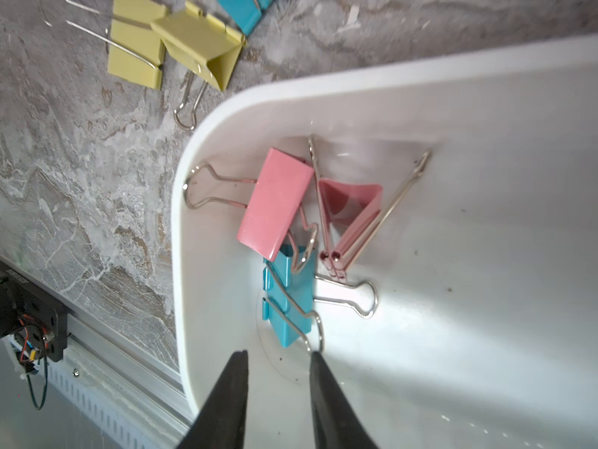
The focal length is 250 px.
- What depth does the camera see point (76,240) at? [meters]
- 0.246 m.
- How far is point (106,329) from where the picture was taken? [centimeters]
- 25.1 cm.
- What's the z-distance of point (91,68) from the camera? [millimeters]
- 201 mm.
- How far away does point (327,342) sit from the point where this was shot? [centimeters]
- 16.5 cm.
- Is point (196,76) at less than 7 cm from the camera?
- Nope.
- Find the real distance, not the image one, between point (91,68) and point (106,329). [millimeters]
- 237 mm.
